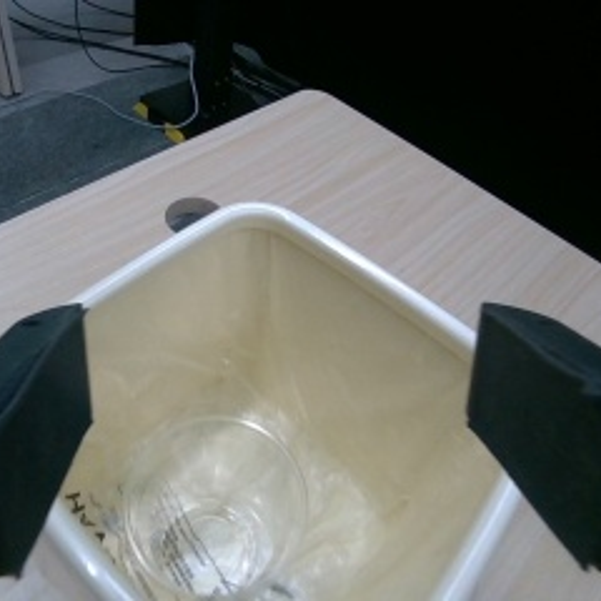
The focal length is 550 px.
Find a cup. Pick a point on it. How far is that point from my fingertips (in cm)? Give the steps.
Where the fingertips would meet: pixel (286, 336), depth ≈ 11.4 cm
Cup: pixel (211, 487), depth ≈ 30.3 cm
Ahead = object depth − fingertip depth = 30.3 − 11.4 = 18.9 cm
Right of the fingertips ≈ -2.6 cm
Down from the fingertips ≈ 9.6 cm
Distance = √(ahead² + right² + down²) = √(18.9² + (-2.6)² + 9.6²) = 21.4 cm
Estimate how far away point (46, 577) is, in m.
0.27
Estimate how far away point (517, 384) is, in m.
0.09
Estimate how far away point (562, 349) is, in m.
0.08
